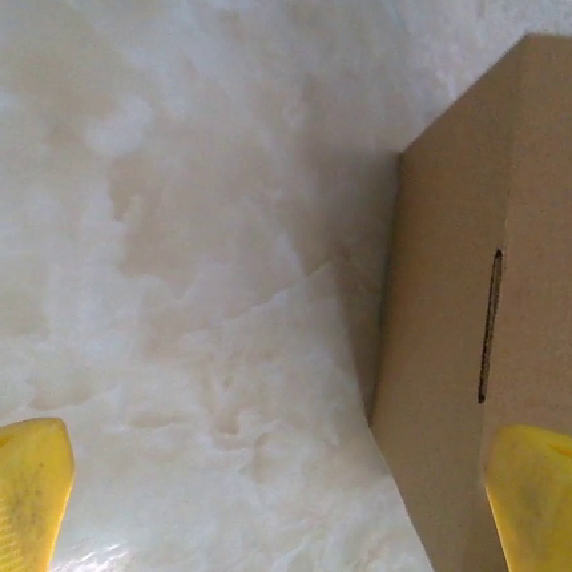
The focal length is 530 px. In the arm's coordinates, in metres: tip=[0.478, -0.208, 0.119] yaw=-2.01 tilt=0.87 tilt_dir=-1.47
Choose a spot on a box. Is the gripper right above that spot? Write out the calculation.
Box: pixel (547, 305)
Going straight down, the gripper lands at: (55, 353)
Offset right in the picture ≈ 0.084 m
Offset up in the picture ≈ 0.019 m
Picture right, in the arm's axes = (cos(yaw), sin(yaw)) = (cos(-2.01), sin(-2.01)) = (-0.425, -0.905)
Picture up, in the arm's axes = (-sin(yaw), cos(yaw)) = (0.905, -0.425)
Move = offset right × picture right + offset up × picture up = 0.084 × (-0.425, -0.905) + 0.019 × (0.905, -0.425) = (-0.019, -0.084) m
Target = tip + move = (0.478, -0.208) + (-0.019, -0.084) = (0.459, -0.292) m
Distance to move = √((-0.019)² + (-0.084)²) = 0.086 m
Lined up (within 0.02 m)? 0.086 ≥ 0.02, so no
